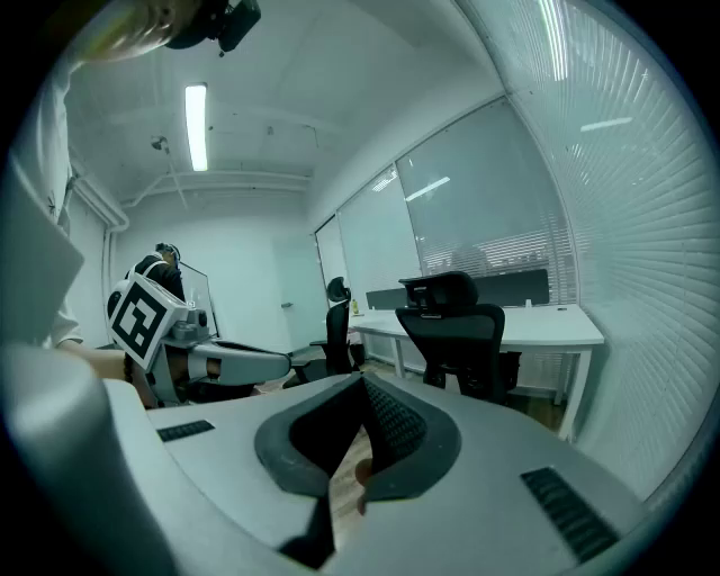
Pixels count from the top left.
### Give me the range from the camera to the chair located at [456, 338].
Around 67cm.

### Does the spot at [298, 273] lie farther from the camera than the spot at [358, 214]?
Yep.

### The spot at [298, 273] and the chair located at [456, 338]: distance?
Around 312cm.

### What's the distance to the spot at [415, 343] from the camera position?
Around 91cm.

